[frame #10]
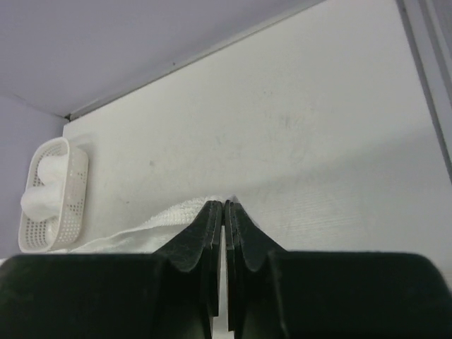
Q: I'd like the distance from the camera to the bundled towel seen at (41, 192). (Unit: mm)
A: 838mm
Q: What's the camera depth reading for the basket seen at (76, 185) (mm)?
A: 842mm
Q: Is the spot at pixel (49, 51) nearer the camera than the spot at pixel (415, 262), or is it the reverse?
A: the spot at pixel (415, 262)
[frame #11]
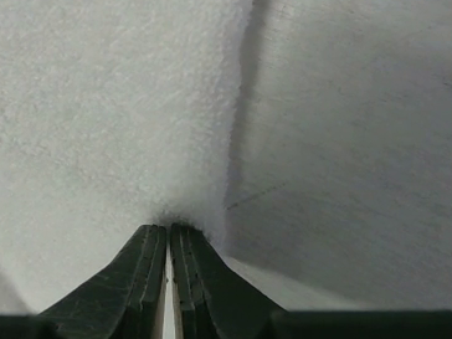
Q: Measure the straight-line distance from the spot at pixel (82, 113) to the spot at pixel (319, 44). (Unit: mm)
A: 67mm
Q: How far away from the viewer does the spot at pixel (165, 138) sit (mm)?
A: 126mm
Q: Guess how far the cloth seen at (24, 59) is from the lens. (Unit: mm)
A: 130mm
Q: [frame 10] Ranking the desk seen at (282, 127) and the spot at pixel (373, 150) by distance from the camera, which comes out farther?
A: the desk seen at (282, 127)
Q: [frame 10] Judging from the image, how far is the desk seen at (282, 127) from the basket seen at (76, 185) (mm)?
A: 648mm
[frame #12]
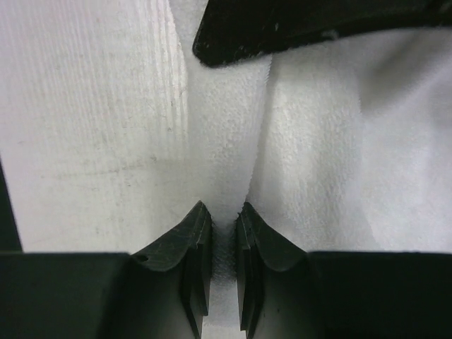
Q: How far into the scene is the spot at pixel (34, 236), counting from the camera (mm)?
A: 197mm
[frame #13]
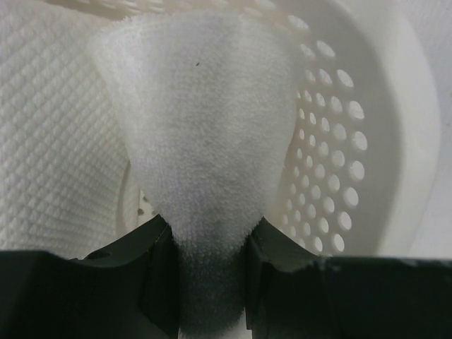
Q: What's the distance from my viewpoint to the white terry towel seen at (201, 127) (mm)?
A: 82mm
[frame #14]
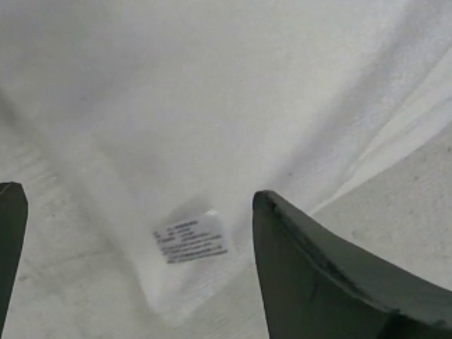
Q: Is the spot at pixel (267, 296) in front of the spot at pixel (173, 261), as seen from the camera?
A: yes
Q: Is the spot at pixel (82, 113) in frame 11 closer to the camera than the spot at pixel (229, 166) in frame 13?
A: no
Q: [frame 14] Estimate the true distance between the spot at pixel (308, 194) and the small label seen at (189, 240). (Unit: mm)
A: 66mm
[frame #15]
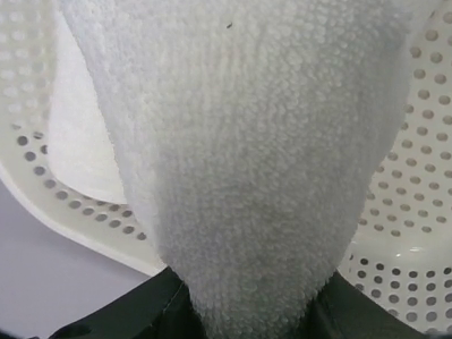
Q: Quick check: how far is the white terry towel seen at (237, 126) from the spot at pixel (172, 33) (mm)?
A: 20mm
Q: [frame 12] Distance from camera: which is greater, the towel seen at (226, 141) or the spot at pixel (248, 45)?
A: the towel seen at (226, 141)
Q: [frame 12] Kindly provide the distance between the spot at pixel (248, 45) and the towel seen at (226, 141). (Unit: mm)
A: 45mm
